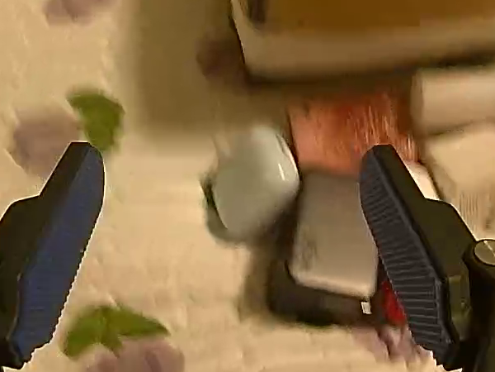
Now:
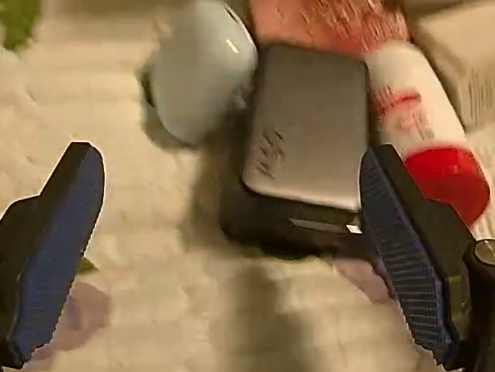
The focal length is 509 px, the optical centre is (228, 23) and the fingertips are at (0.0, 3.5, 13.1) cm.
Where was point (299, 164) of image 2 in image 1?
[329, 258]
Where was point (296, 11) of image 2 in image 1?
[329, 137]
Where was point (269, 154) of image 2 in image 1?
[306, 252]
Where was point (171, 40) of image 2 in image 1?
[230, 159]
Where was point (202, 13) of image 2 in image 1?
[258, 144]
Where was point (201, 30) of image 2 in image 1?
[257, 159]
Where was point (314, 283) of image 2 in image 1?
[338, 346]
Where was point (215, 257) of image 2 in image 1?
[263, 326]
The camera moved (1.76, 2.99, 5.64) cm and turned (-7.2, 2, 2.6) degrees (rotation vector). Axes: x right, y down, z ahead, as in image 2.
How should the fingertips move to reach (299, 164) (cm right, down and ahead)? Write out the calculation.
Same point in image 1: (329, 258)
Lens distortion: too large to triangulate
Estimated depth ≈ 14.8 cm
Right of the camera = (x − centre x) × depth / focal length = (299 − 228) × 14.8 / 509 = 2.1 cm
Down from the camera = (y − centre y) × depth / focal length = (164 − 23) × 14.8 / 509 = 4.1 cm
Offset = (right, down, depth) − fingertips = (2.1, 4.1, 14.8) − (0.0, 3.5, 13.1) = (2.1, 0.6, 1.7) cm
Is that point where the fingertips would close? maybe
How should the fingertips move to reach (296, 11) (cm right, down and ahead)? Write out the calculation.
Same point in image 1: (329, 137)
Lens distortion: small
With the camera's turn undone = (329, 137) rotated by (7.2, -2, -2.6) degrees = (312, 67)
Parallax in y = 67 − 11 = 56 px
Pixels from centre = 67 − 23 = 44 px
Depth = (focal length × move down − pixels from centre × move ahead) / parallax = (509 × 2.99 − 44 × 5.64) / 56 = (1521.91 − 248.16) / 56 = 1273.75 / 56 = 22.7 cm
Right of the camera = (x − centre x) × depth / focal length = (296 − 228) × 22.7 / 509 = 3.0 cm
Down from the camera = (y − centre y) × depth / focal length = (11 − 23) × 22.7 / 509 = -0.5 cm
Offset = (right, down, depth) − fingertips = (3.0, -0.5, 22.7) − (0.0, 3.5, 13.1) = (3.0, -4.0, 9.6) cm
Is that point where the fingertips would close? no
